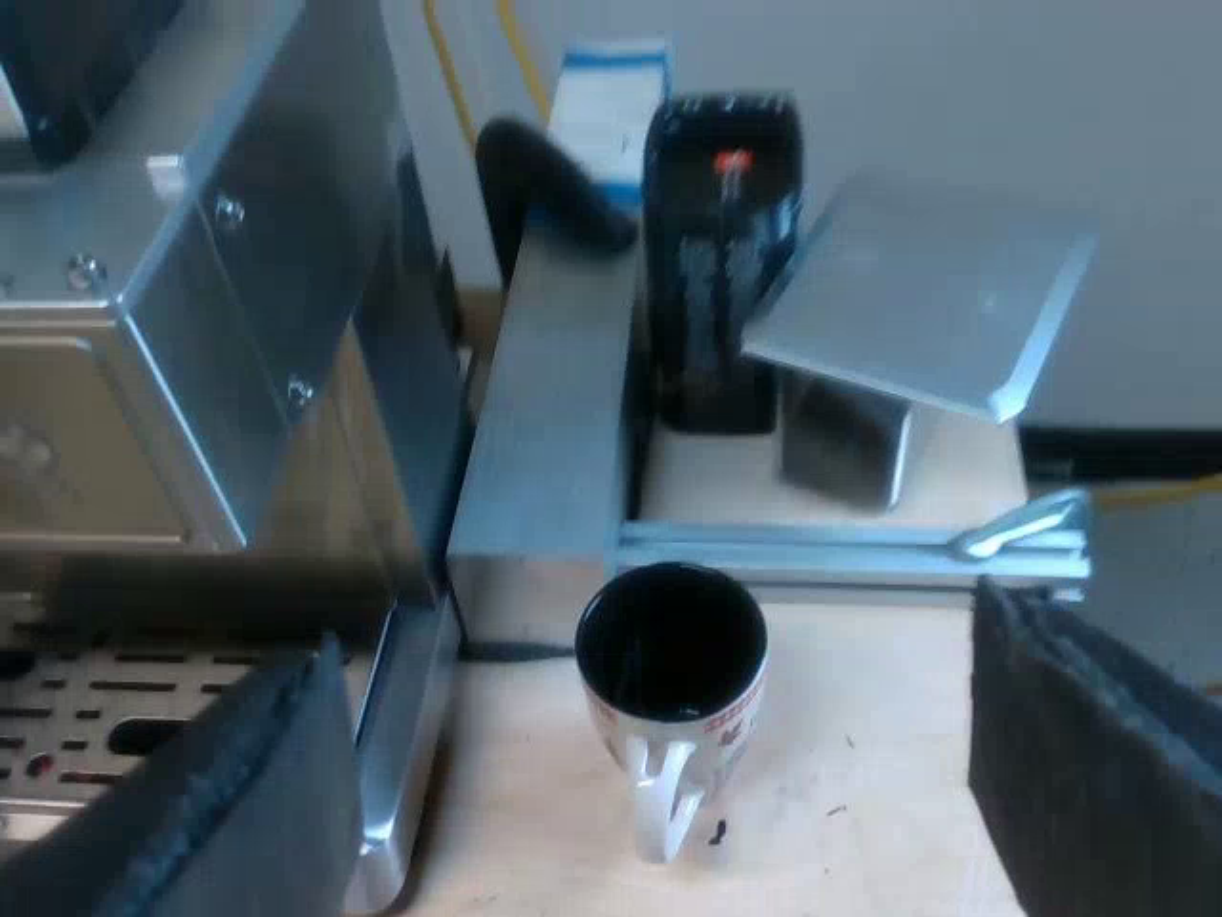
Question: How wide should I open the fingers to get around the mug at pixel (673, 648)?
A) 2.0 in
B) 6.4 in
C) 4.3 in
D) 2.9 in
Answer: D

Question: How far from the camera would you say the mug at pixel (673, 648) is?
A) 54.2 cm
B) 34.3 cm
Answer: A

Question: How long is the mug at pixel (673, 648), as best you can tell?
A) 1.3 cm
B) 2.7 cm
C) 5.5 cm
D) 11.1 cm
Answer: D

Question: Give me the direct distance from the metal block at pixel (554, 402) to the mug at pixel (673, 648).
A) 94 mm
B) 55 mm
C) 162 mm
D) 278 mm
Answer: C

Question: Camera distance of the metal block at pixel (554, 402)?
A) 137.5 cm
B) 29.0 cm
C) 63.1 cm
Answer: C

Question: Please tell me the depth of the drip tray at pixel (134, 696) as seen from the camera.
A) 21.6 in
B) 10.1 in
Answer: A

